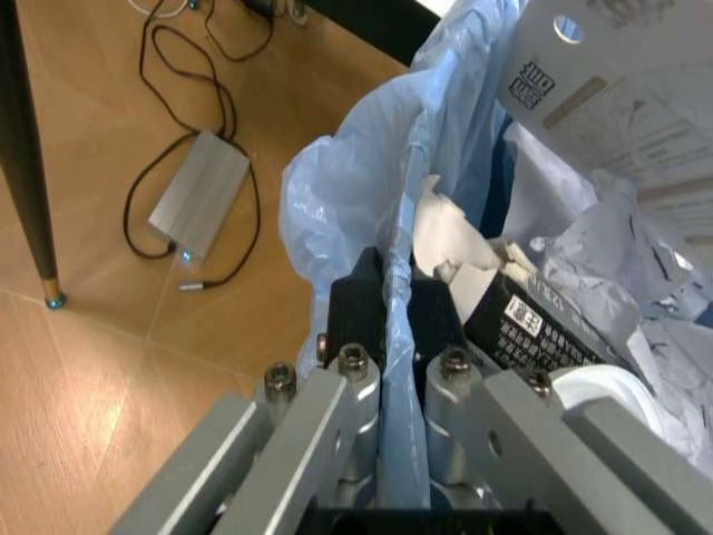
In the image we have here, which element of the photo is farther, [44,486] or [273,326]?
[273,326]

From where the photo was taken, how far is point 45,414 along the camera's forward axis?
2.245 ft

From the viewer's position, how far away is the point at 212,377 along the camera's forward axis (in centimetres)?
81.3

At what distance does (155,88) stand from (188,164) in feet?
0.755

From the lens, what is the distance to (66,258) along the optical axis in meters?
0.777

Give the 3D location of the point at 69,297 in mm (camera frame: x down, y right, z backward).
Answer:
(38, -598, -757)

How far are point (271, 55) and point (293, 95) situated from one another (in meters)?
0.130

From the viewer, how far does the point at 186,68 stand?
1.035 m

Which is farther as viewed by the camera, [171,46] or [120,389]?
[171,46]

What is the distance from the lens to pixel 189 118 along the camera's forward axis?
3.252 ft

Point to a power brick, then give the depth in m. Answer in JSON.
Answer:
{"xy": [199, 208], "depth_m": 0.886}

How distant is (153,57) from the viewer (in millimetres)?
1006

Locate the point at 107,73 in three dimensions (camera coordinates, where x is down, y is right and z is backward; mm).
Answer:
(-392, -646, -942)

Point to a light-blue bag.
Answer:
[357,178]

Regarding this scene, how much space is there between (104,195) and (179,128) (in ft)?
0.761

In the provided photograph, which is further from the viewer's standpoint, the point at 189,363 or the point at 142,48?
the point at 142,48

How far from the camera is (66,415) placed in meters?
0.696

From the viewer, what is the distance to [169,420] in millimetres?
757

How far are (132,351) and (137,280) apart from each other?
12.4 centimetres
